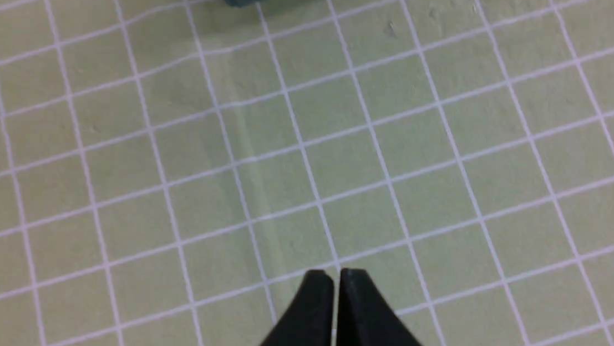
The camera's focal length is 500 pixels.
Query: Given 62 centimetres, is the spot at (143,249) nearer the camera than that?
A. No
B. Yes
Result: B
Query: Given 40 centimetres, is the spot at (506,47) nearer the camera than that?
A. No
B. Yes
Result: B
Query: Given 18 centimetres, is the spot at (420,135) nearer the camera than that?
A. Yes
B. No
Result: B
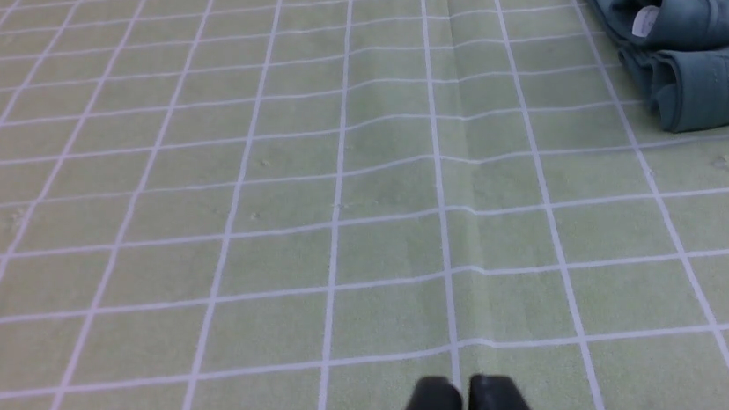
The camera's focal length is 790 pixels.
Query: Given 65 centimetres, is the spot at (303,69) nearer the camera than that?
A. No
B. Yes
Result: B
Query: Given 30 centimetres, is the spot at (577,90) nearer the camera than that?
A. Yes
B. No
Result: B
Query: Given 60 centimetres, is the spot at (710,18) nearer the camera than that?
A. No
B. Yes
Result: B
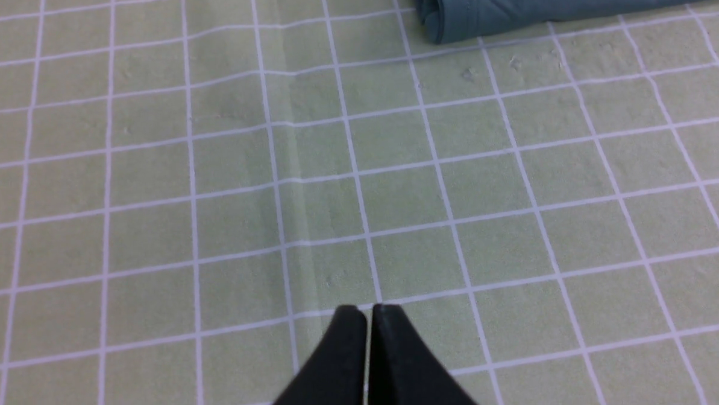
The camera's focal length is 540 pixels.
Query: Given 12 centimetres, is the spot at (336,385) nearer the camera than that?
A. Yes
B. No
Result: A
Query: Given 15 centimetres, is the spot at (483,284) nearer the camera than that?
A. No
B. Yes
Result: A
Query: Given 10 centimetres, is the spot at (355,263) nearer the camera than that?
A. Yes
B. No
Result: B
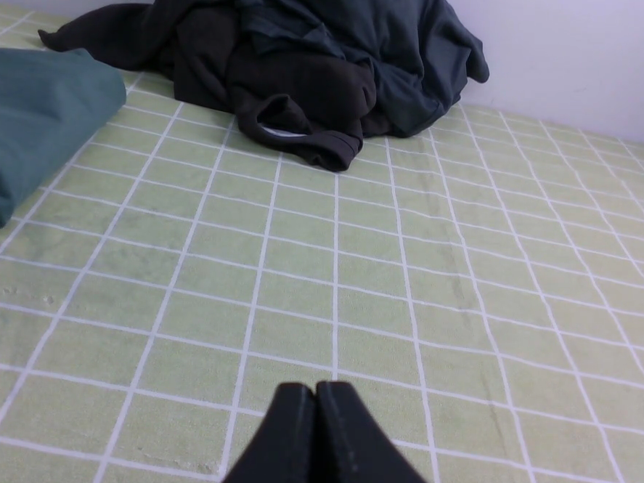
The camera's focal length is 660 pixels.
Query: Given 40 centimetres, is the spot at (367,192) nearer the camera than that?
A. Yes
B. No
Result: B
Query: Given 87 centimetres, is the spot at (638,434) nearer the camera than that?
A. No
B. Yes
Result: B
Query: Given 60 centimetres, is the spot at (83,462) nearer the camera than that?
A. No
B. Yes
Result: B
